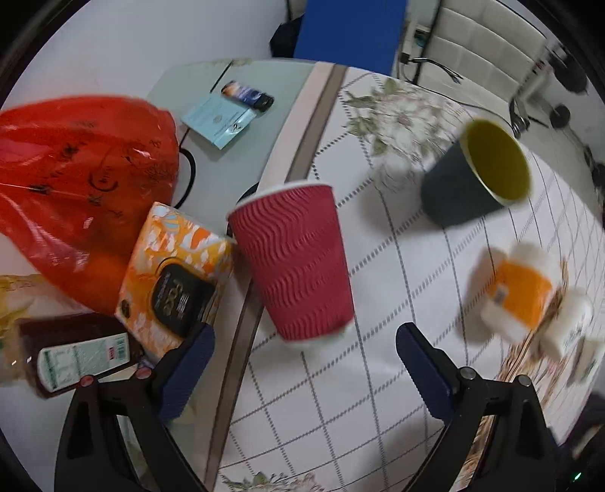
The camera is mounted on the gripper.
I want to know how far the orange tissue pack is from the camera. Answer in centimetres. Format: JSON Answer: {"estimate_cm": 19}
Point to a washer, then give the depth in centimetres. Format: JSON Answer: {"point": null, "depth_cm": null}
